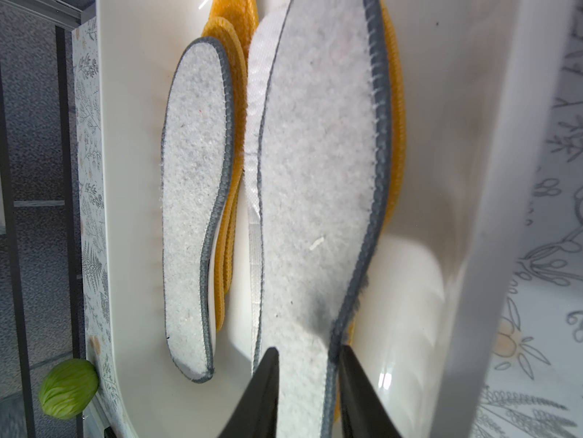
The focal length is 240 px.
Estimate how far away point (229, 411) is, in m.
0.21
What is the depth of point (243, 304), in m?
0.21
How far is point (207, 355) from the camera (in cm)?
20.4
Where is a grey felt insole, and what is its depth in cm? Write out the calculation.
Location: (199, 123)
Opposite edges: (197, 39), (197, 382)
Span in pixels = 382 - 39 = 343 px
True span ≈ 25.3 cm
Distance = focal length * true span / span in pixels = 240 * 25.3 / 343 = 17.7 cm
